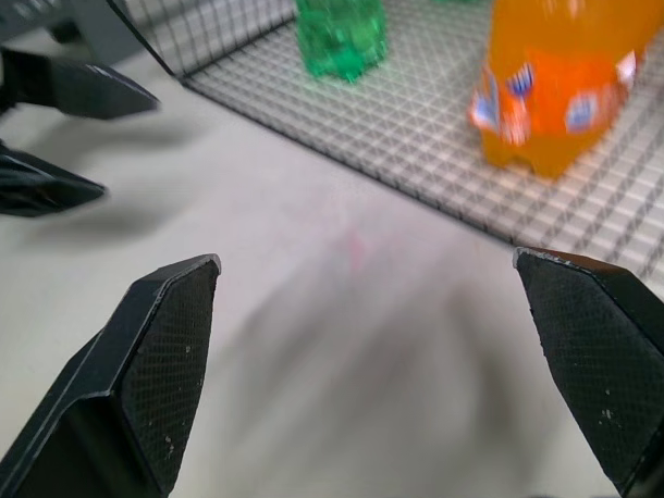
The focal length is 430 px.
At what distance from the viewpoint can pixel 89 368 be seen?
60mm

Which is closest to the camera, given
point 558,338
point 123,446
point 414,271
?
point 123,446

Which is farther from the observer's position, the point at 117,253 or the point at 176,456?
the point at 117,253

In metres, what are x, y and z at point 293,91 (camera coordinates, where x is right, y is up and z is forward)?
(-0.028, 0.115, 0.312)

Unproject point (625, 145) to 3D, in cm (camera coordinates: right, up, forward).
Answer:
(15.5, 5.5, 22.7)

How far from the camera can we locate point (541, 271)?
0.093 meters

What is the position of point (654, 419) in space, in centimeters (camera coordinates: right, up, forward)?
(4.6, -2.4, 6.1)

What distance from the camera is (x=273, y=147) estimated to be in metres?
0.266

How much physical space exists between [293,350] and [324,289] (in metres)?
0.032

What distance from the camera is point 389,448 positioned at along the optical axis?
0.138m

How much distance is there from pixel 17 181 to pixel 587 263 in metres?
0.188

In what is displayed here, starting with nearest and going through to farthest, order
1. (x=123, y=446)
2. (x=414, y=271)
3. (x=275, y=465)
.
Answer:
(x=123, y=446) < (x=275, y=465) < (x=414, y=271)

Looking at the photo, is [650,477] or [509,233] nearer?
[650,477]

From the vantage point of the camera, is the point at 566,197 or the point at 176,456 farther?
the point at 566,197

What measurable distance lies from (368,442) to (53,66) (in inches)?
8.87

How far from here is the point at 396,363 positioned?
0.158 m

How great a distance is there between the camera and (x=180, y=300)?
7.7 centimetres

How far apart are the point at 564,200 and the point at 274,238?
0.141 metres

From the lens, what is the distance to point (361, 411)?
147mm

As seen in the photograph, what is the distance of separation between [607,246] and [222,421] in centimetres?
17.3

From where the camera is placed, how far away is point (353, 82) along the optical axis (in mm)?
305

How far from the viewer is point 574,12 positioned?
0.162 meters

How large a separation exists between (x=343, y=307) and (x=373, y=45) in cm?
20.2
